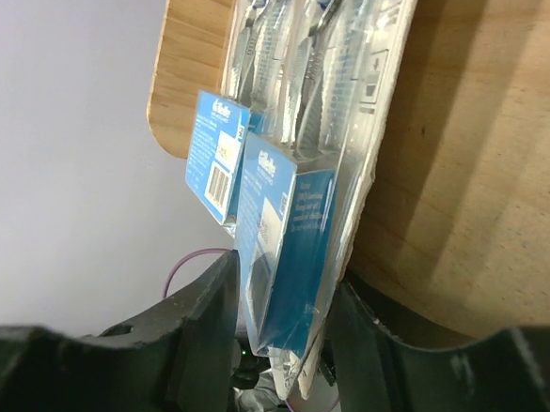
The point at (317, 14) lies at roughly 131 millimetres from the camera.
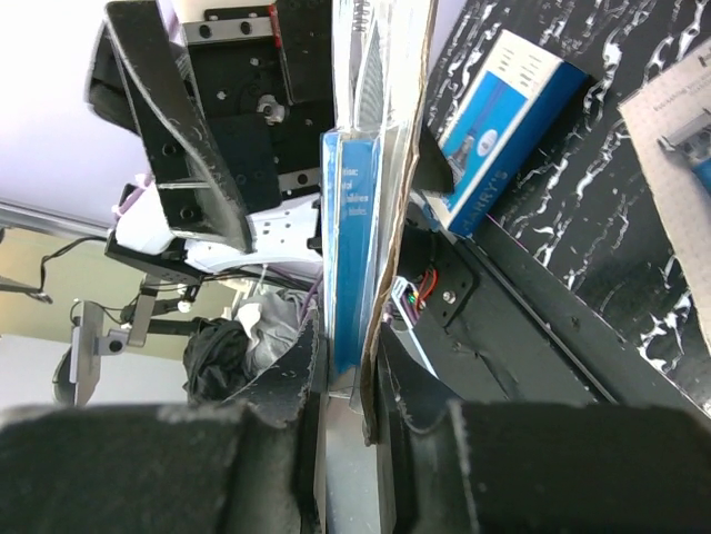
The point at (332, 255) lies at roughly 114 millimetres from the camera.
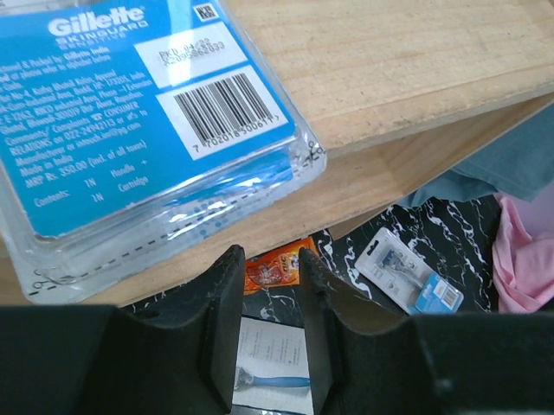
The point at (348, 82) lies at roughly 153 millimetres from the camera.
